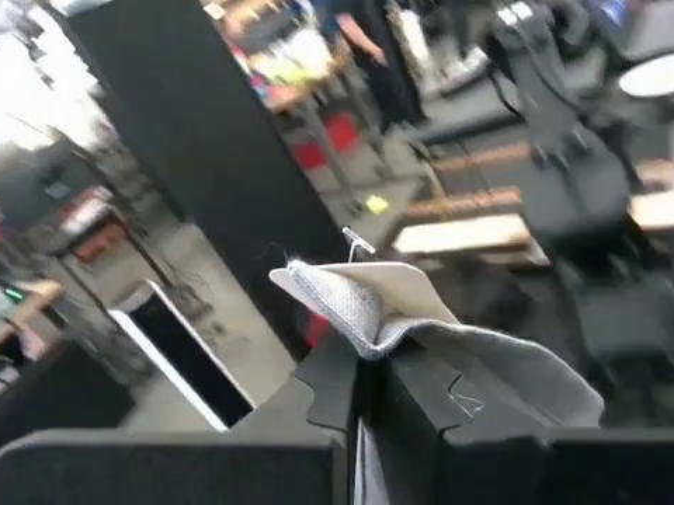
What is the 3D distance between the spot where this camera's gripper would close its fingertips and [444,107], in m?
1.244

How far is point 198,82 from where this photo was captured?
5.729ft

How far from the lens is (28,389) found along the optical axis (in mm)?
2227

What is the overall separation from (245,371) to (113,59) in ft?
5.323

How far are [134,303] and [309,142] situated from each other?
2.275 metres

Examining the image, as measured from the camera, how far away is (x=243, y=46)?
360.7 cm

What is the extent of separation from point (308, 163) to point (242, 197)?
173.8 cm

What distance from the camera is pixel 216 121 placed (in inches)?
70.86

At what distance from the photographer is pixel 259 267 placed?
6.424 feet

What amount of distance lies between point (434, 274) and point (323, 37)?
9.430 feet

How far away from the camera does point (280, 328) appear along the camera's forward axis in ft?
6.773

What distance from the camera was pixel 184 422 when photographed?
233.6 cm

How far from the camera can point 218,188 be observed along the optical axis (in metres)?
1.822

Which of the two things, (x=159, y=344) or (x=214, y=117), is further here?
(x=214, y=117)

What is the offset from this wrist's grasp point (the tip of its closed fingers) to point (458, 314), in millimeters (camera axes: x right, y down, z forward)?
(186, 79, 618)

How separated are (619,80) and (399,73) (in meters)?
0.498

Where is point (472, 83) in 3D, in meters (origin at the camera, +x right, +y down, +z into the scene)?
(0.375, -0.471, 1.277)

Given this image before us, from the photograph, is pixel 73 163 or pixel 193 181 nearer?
pixel 193 181

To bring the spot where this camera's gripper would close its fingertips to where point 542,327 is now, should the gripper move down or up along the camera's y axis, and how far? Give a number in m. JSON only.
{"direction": "down", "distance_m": 0.090}

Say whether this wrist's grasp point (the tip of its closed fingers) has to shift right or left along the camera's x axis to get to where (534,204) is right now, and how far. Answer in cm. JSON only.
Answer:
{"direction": "right", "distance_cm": 13.3}

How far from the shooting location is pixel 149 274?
4109 mm

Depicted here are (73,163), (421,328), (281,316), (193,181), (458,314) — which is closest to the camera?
(421,328)

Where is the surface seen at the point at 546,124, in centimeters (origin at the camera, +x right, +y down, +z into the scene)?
(18.2, -11.2, 40.0)

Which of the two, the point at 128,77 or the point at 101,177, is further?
the point at 101,177

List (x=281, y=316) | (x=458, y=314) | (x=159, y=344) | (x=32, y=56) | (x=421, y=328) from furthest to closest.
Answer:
(x=32, y=56) > (x=281, y=316) > (x=159, y=344) > (x=458, y=314) > (x=421, y=328)

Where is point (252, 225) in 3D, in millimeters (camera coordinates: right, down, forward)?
(-362, -116, 1922)

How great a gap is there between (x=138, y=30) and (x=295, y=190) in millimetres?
858
